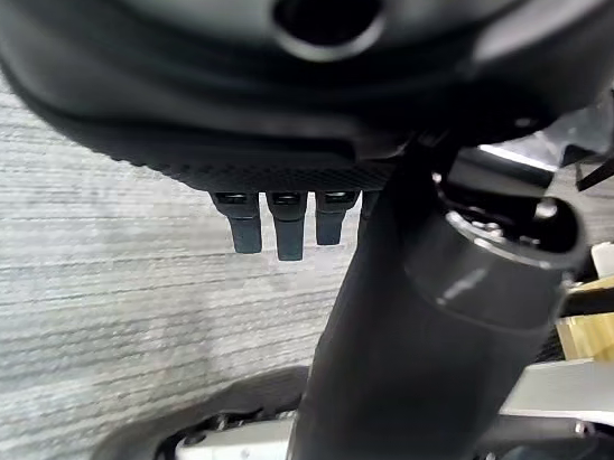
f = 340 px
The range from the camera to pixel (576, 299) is 321 mm.
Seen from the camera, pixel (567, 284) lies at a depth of 51 mm.
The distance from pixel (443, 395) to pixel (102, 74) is 75 mm.
